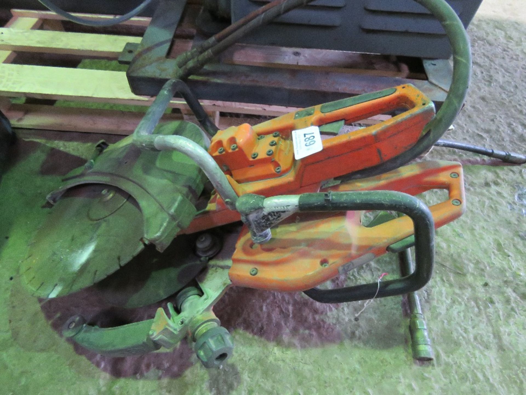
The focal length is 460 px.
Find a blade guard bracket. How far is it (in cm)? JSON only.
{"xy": [148, 181], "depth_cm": 80.7}
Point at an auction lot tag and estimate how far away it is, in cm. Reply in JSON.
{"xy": [306, 141], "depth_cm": 75.4}
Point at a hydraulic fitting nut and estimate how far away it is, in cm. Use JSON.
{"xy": [214, 347], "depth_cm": 75.1}
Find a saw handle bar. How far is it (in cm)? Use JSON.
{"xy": [349, 202], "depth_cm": 63.6}
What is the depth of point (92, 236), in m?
0.816
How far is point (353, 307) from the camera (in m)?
0.973
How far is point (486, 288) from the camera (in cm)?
100.0
